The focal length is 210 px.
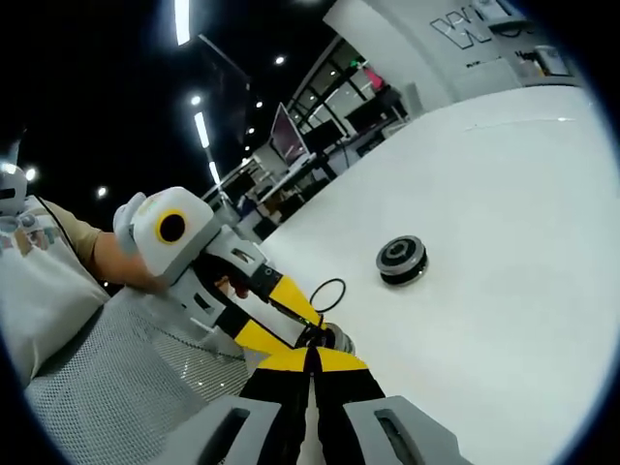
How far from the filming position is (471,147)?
0.236 m

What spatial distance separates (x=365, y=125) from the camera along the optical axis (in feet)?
8.984

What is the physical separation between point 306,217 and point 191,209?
38.0cm

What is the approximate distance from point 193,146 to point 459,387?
403.3cm

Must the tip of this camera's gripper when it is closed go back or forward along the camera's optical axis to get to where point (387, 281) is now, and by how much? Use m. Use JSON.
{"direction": "forward", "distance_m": 0.030}

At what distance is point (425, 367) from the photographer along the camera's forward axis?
0.086 meters

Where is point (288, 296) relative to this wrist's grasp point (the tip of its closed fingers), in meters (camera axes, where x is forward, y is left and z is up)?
(0.018, 0.021, 0.026)

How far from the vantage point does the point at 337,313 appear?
0.173 meters

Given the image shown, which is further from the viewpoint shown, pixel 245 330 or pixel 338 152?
pixel 338 152

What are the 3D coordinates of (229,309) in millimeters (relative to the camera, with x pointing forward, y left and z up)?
(138, 61, -47)

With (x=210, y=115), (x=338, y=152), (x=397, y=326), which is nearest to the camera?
(x=397, y=326)

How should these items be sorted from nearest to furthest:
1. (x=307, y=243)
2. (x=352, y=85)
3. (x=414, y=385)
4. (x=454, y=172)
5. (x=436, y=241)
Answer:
(x=414, y=385)
(x=436, y=241)
(x=454, y=172)
(x=307, y=243)
(x=352, y=85)

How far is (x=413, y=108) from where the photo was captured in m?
1.477

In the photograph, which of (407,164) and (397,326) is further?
(407,164)

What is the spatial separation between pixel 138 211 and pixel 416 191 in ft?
1.063

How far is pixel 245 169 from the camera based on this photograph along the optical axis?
461.4 cm

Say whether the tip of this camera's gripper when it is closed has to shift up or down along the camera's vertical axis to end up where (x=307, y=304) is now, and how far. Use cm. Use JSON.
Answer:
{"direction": "up", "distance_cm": 2.1}

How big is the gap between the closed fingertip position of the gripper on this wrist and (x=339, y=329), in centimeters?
1.7

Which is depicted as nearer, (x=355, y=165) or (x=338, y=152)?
(x=355, y=165)

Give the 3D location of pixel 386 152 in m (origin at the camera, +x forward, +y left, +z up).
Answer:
(0.564, -0.229, 0.292)

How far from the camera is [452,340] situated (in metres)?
0.087

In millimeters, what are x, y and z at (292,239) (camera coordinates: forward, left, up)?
(439, 44, 14)

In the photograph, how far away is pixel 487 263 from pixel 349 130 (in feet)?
14.141

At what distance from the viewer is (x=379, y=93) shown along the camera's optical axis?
1.803 metres

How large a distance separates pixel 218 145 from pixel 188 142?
90.6 centimetres

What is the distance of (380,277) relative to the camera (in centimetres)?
17.4

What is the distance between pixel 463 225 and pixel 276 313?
0.224 meters
